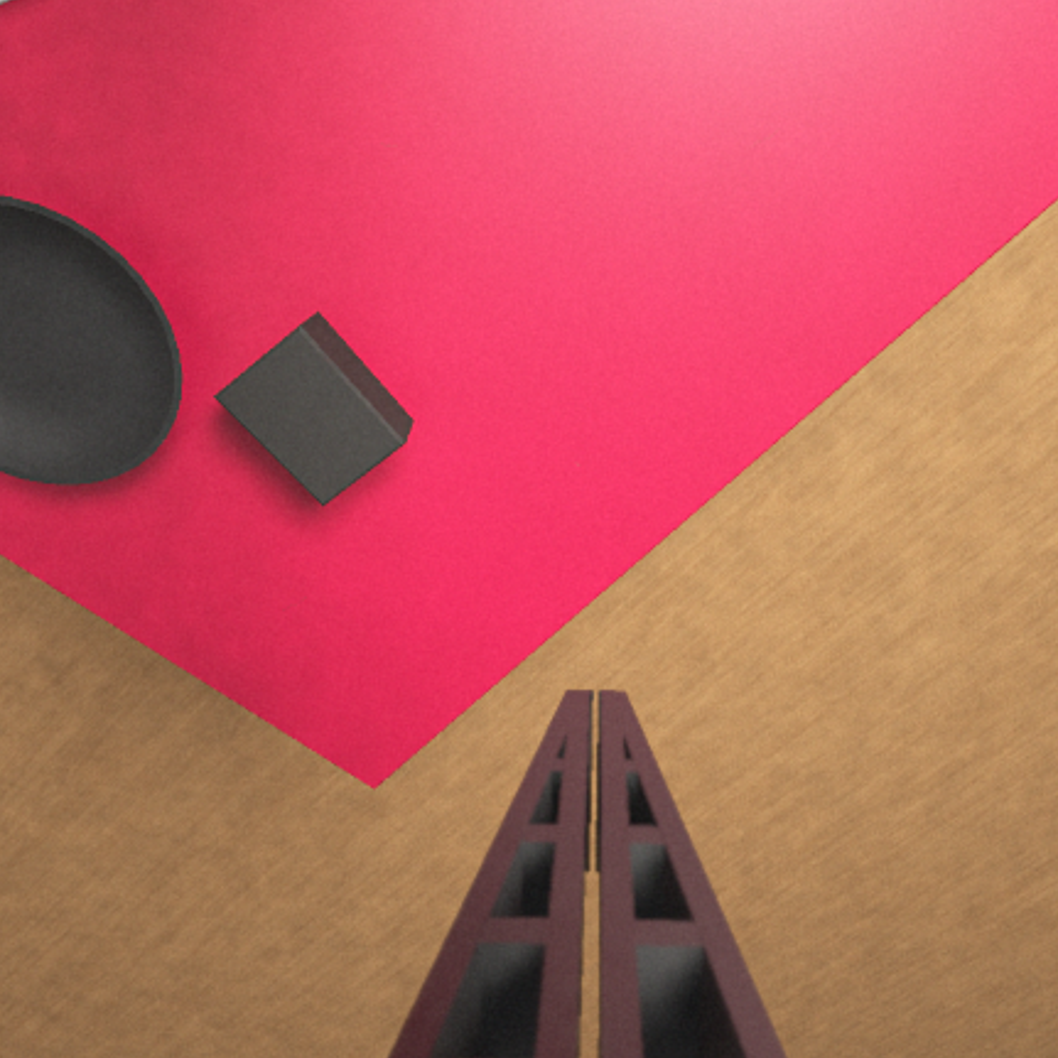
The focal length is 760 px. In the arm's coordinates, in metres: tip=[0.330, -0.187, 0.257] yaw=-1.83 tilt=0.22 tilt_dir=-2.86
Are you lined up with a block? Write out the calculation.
Block: at (317, 408)
Going straight down, the gripper lands at: (540, 384)
Gap right in the picture ~ -0.089 m
Gap up in the picture ~ 0.000 m
Picture right, in the arm's axes = (cos(yaw), sin(yaw)) = (cos(-1.83), sin(-1.83)) = (-0.256, -0.967)
Picture up, in the arm's axes = (-sin(yaw), cos(yaw)) = (0.967, -0.256)
Move = gap right * picture right + gap up * picture up = -0.089 * (-0.256, -0.967) + 0.000 * (0.967, -0.256) = (0.023, 0.086) m
New position = tip + move = (0.330, -0.187) + (0.023, 0.086) = (0.353, -0.101) m
Distance to move = sqrt(0.023**2 + 0.086**2) = 0.089 m
Lined up (within 0.02 m)? 0.089 >= 0.02, so no
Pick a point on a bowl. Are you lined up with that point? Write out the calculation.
Bowl: at (23, 339)
Going straight down, the gripper lands at: (540, 384)
Gap right in the picture ~ -0.206 m
Gap up in the picture ~ 0.022 m
Picture right, in the arm's axes = (cos(yaw), sin(yaw)) = (cos(-1.83), sin(-1.83)) = (-0.256, -0.967)
Picture up, in the arm's axes = (-sin(yaw), cos(yaw)) = (0.967, -0.256)
Move = gap right * picture right + gap up * picture up = -0.206 * (-0.256, -0.967) + 0.022 * (0.967, -0.256) = (0.074, 0.194) m
New position = tip + move = (0.330, -0.187) + (0.074, 0.194) = (0.404, 0.007) m
Distance to move = sqrt(0.074**2 + 0.194**2) = 0.208 m
Lined up (within 0.02 m)? 0.208 >= 0.02, so no
